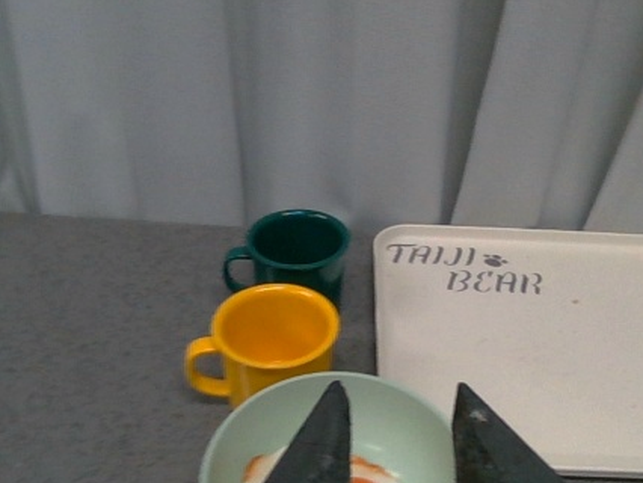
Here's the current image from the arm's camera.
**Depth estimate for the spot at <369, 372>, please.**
42.3 centimeters.

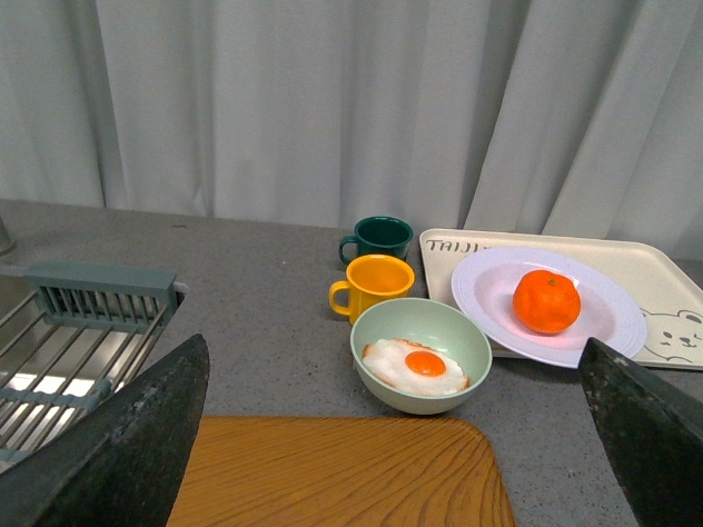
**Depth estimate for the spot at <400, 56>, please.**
57.7 centimeters.

